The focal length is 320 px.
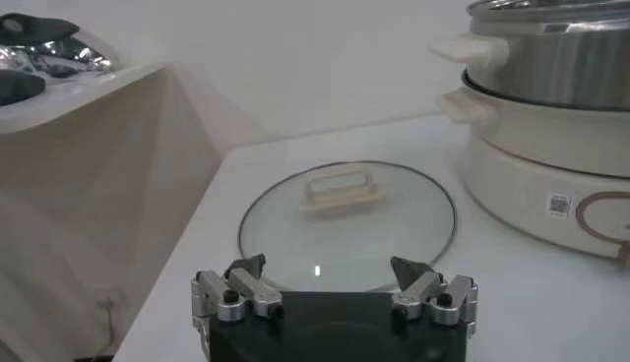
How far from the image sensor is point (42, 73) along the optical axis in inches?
21.08

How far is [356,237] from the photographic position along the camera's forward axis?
386mm

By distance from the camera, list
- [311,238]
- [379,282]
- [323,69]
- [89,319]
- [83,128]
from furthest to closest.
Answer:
[89,319], [83,128], [323,69], [311,238], [379,282]

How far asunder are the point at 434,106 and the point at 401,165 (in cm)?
23.4

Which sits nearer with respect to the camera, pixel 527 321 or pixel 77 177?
pixel 527 321

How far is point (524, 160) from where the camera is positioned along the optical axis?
31.1 cm

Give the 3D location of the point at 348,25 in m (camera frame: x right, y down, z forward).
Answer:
(0.060, -0.291, 0.597)

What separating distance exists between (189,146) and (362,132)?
15.08 inches

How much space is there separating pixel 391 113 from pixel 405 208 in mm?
319

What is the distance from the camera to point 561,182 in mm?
287

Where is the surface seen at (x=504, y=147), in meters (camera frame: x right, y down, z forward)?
(0.189, -0.035, 0.323)

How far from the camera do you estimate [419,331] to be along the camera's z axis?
132 millimetres

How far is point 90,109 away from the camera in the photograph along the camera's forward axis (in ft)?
2.210

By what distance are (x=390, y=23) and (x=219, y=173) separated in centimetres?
42.4

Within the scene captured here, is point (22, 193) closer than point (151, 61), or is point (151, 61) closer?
point (151, 61)

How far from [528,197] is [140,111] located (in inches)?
27.74

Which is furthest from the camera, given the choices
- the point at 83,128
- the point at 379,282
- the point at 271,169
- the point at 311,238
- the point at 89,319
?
the point at 89,319

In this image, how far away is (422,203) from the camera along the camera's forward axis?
16.62 inches

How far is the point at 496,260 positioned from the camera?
32.3cm

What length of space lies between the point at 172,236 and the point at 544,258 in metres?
0.808

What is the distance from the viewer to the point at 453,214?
393 millimetres

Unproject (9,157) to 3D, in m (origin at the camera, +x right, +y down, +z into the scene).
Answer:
(-0.703, -0.056, 0.734)

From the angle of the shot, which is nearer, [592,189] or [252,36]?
[592,189]
